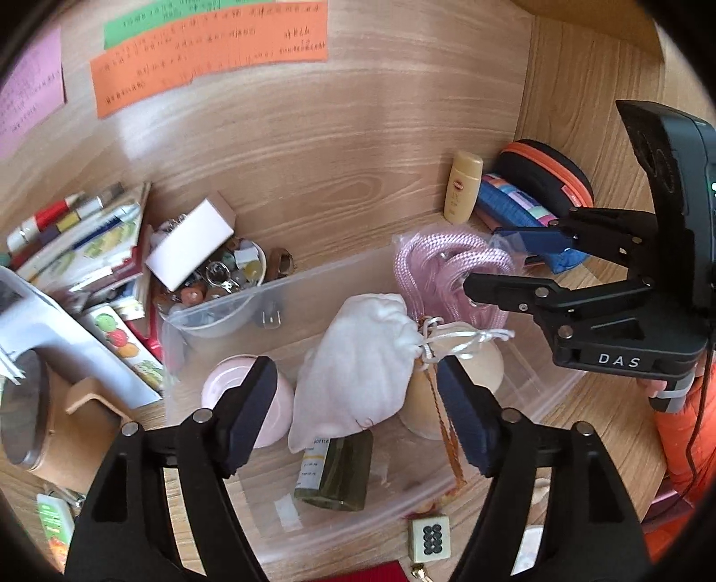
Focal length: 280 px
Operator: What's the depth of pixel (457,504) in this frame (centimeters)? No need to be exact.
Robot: Approx. 14 cm
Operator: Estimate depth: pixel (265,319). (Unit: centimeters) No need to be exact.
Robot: Approx. 21 cm
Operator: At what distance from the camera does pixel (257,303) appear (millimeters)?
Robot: Approx. 187 mm
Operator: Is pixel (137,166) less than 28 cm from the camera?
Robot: Yep
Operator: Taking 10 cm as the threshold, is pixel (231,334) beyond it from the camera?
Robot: Yep
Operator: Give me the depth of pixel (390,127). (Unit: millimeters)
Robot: Approx. 262 mm
